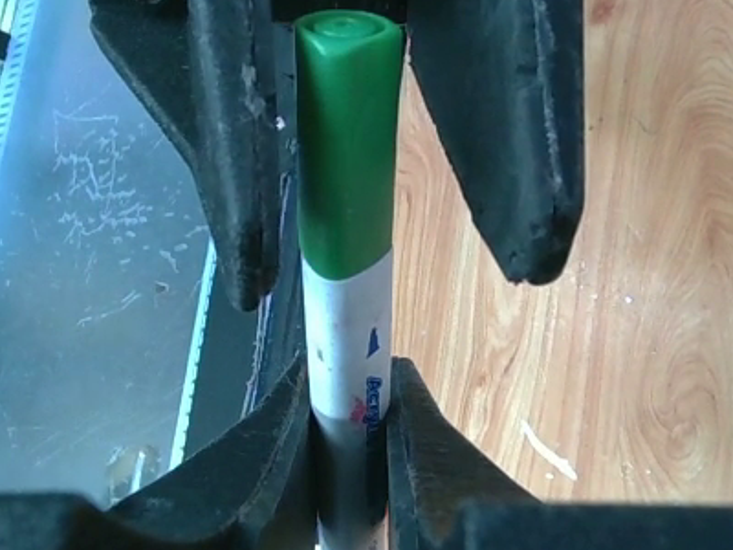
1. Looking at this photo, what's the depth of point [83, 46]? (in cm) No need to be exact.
The estimated depth of point [83, 46] from the camera is 65 centimetres.
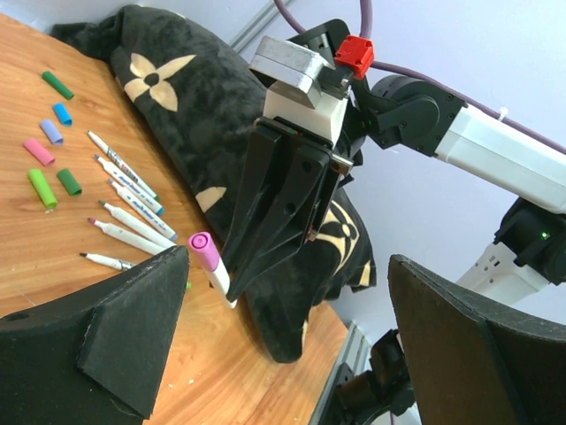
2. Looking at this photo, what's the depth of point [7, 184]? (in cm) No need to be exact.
The estimated depth of point [7, 184] from the camera is 32 centimetres.
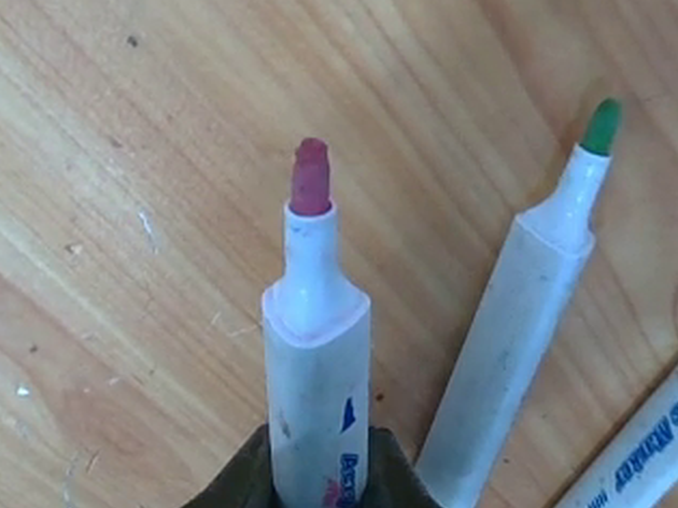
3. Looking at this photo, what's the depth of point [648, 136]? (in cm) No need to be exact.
The estimated depth of point [648, 136] from the camera is 12 centimetres.
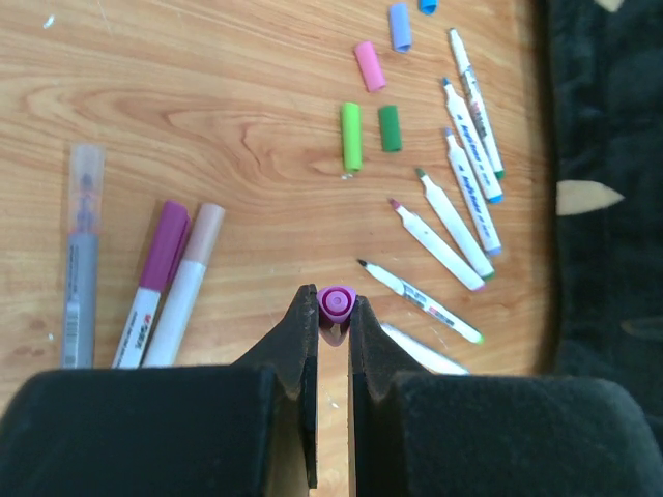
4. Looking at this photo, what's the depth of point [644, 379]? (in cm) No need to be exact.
The estimated depth of point [644, 379] from the camera is 31 centimetres.
